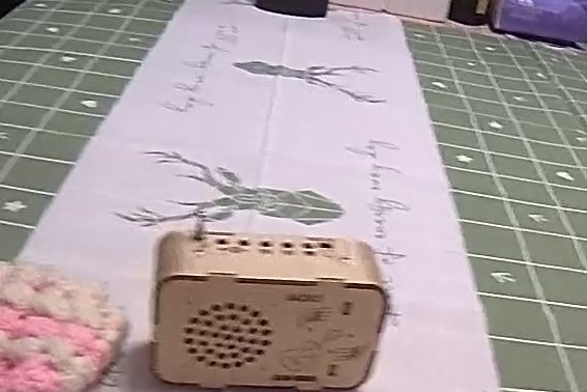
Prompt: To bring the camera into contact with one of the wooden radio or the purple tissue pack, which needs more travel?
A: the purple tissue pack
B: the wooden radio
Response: A

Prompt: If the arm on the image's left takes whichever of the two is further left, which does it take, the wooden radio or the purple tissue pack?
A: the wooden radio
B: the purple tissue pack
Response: A

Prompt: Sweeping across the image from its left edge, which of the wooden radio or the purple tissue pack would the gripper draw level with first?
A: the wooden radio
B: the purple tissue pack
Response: A

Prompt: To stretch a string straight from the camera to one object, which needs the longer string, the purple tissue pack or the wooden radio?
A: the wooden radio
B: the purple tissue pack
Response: B

